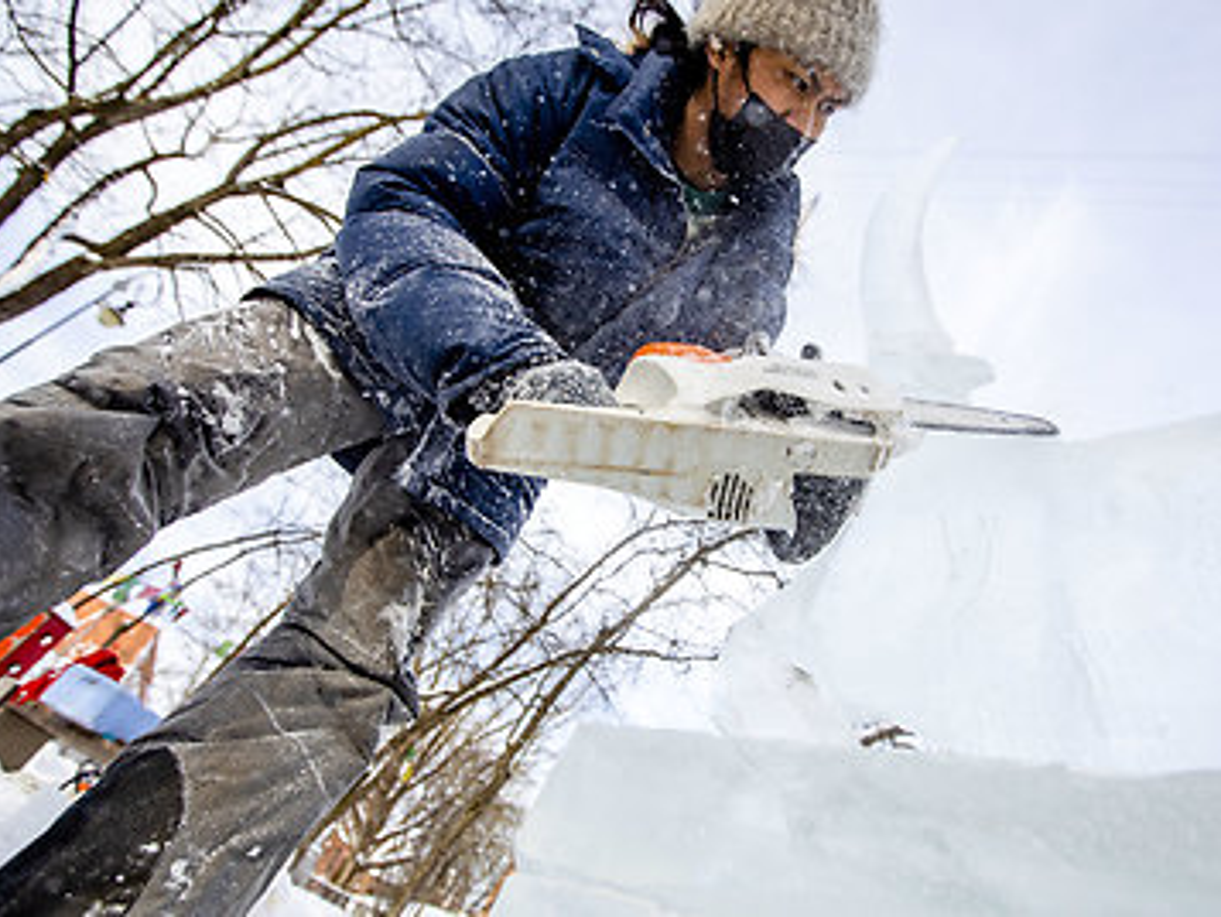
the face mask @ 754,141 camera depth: 116.9 centimetres
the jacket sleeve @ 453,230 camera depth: 97.2 centimetres
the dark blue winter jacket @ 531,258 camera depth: 111.0 centimetres
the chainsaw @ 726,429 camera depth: 74.7 centimetres
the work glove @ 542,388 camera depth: 76.4 centimetres
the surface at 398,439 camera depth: 114.3 centimetres
